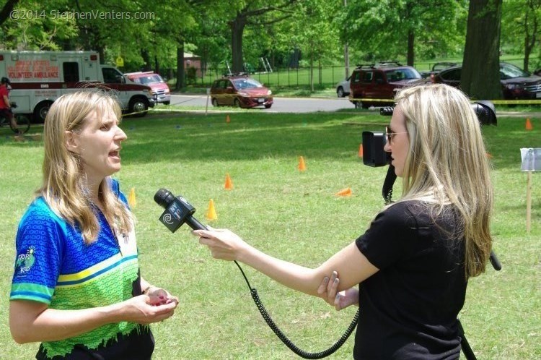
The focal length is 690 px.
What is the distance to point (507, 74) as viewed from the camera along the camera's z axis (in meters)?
26.1

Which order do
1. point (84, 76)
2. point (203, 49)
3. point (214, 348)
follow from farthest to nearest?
point (203, 49) > point (84, 76) > point (214, 348)

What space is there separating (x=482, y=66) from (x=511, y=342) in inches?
735

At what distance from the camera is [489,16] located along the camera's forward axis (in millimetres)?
21797

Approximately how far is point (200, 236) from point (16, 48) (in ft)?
122

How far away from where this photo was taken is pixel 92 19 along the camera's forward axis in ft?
94.5

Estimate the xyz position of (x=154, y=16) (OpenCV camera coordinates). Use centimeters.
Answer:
(-482, -673, 2855)

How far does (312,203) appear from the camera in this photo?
381 inches

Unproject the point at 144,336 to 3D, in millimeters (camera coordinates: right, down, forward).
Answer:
(-489, 607, 2682)

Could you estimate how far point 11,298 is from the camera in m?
2.35

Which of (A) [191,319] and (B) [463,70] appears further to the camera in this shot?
(B) [463,70]

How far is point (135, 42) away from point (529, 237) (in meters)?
29.3

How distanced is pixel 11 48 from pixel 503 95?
26.3 m

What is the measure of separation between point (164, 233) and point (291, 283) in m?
5.99

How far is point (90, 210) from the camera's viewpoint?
2518 millimetres

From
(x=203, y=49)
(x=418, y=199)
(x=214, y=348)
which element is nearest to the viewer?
(x=418, y=199)

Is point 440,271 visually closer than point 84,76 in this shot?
Yes

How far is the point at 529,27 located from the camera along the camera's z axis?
34.1m

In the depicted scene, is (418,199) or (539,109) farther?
(539,109)

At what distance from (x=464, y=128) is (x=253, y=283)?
14.2 feet

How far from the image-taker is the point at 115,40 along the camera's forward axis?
3288cm

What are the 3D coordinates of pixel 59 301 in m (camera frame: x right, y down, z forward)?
(-0.75, 0.43, 2.44)

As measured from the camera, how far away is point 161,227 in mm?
8727
